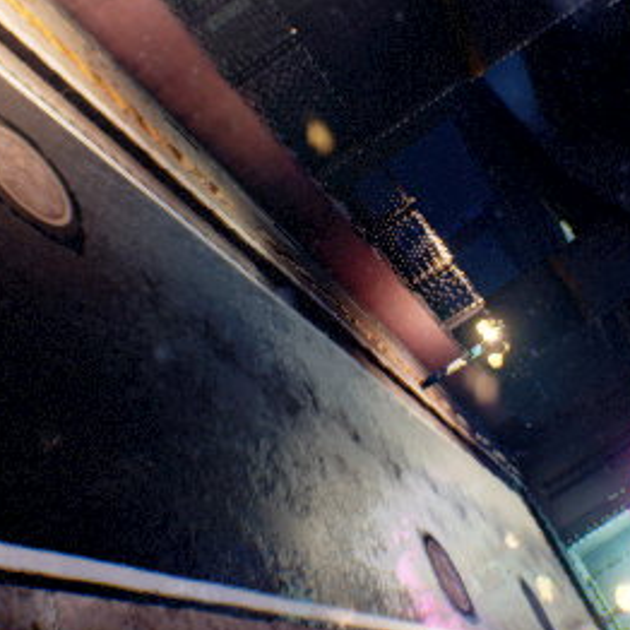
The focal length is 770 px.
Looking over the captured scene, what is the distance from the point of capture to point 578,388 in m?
54.9

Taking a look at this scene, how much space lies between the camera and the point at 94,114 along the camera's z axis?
892 cm

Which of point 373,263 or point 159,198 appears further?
point 373,263

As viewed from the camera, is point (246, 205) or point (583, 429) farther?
point (583, 429)

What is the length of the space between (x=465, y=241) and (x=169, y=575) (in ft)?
234

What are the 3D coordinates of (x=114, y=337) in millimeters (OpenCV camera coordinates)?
(-1579, 141, 6432)

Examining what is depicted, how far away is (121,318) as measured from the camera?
6754 millimetres

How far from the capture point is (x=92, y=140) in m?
8.72

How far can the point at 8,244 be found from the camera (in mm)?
5822

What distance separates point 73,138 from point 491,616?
919 centimetres

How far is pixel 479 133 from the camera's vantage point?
4806 centimetres

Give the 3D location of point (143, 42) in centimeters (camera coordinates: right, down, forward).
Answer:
(-233, -381, 1057)

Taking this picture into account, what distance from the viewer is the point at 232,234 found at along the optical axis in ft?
36.9

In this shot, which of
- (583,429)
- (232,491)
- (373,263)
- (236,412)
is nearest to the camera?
(232,491)

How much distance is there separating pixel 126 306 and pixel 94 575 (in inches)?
113

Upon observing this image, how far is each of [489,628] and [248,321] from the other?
586cm

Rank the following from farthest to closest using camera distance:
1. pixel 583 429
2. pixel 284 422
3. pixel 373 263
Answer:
pixel 583 429, pixel 373 263, pixel 284 422

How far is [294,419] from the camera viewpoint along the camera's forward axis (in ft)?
30.4

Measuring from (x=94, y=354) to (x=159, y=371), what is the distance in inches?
35.2

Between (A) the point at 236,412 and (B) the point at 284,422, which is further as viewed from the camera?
(B) the point at 284,422

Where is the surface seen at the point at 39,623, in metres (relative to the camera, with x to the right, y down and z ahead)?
(-1.29, 1.45, 4.00)

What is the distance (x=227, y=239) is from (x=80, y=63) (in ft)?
10.4

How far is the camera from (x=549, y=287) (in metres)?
24.5
